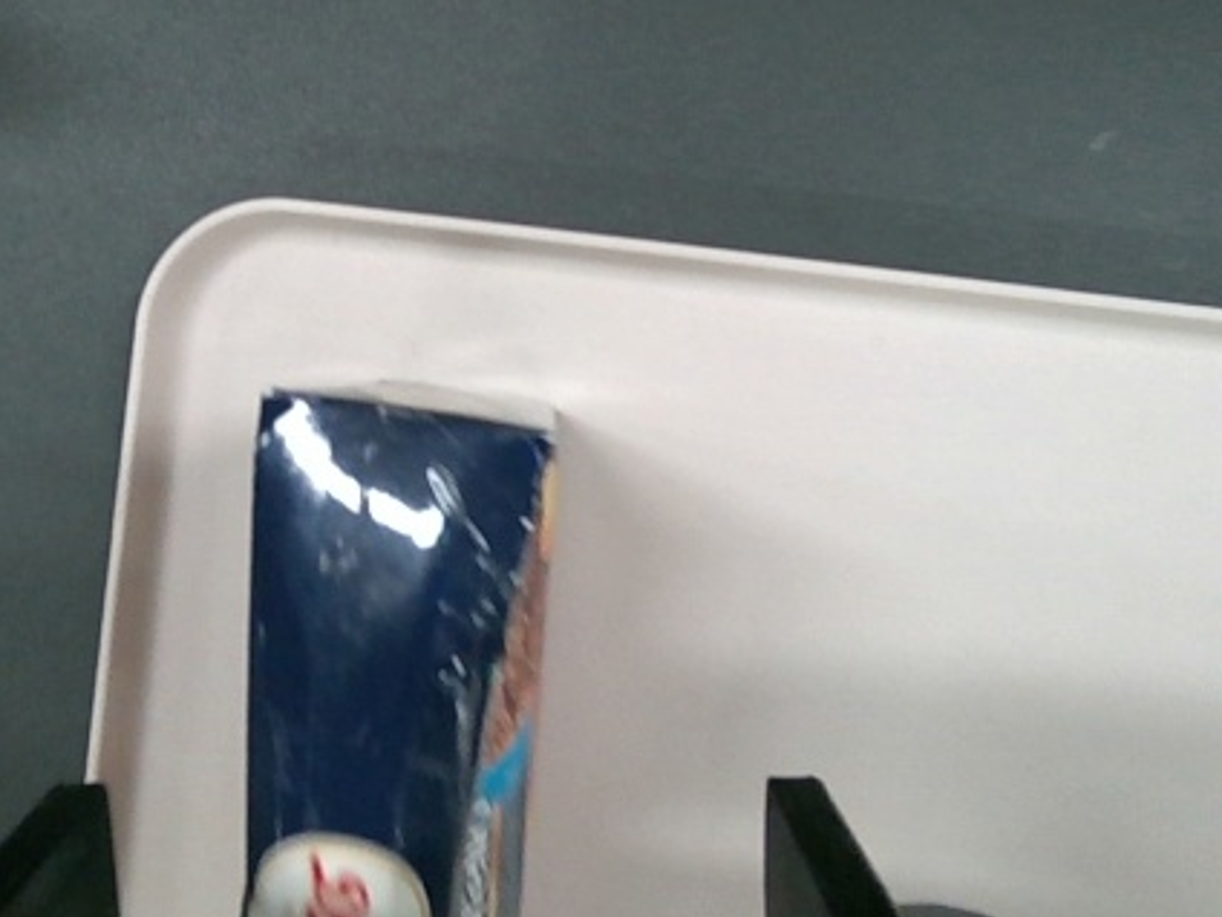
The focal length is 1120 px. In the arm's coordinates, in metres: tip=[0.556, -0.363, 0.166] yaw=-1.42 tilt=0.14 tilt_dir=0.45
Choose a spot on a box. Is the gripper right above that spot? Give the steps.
Box: pixel (396, 756)
Going straight down, the gripper lands at: (449, 719)
Error right in the image ≈ -0.009 m
Error up in the image ≈ -0.006 m
Image right, in the arm's axes = (cos(yaw), sin(yaw)) = (cos(-1.42), sin(-1.42)) = (0.150, -0.989)
Image up, in the arm's axes = (-sin(yaw), cos(yaw)) = (0.989, 0.150)
Move = error right × image right + error up × image up = -0.009 × (0.150, -0.989) + (-0.006) × (0.989, 0.150) = (-0.007, 0.008) m
Goal = tip + move = (0.556, -0.363) + (-0.007, 0.008) = (0.549, -0.355) m
Length of the move = √((-0.007)² + 0.008²) = 0.011 m
Lined up (within 0.02 m)? 0.011 < 0.02, so yes
